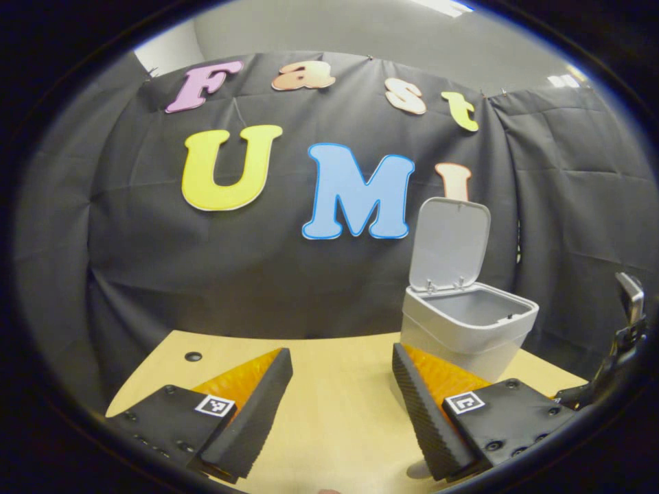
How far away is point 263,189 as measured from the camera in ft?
1.88

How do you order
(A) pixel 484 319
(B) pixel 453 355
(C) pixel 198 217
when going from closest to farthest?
(B) pixel 453 355
(A) pixel 484 319
(C) pixel 198 217

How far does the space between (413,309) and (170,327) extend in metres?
0.76

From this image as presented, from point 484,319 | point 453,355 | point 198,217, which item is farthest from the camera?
point 198,217

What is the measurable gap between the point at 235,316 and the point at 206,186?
17.76 inches

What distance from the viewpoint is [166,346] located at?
48.9 cm

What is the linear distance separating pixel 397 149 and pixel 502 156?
0.64m

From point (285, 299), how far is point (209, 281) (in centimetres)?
24.1

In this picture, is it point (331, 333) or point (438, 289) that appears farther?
point (331, 333)

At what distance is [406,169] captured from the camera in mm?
641

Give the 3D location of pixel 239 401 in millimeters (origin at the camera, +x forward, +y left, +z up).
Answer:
(69, 41, -78)

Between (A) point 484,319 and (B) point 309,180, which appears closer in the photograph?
(A) point 484,319

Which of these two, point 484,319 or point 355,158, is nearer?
point 484,319

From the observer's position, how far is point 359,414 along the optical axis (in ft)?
1.13

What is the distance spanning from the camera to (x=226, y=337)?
2.040ft

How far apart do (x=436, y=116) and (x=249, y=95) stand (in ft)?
2.24

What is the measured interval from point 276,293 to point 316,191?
35.7 centimetres

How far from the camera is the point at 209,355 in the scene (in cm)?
50.8

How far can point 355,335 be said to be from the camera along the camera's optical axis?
71.2 cm

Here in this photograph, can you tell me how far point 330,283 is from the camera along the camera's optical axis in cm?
65.7

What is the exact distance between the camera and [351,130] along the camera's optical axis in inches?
23.23

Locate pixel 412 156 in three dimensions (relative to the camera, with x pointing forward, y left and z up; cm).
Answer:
(64.3, -27.3, 34.7)

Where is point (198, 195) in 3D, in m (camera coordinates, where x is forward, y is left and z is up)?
(0.534, 0.374, 0.167)
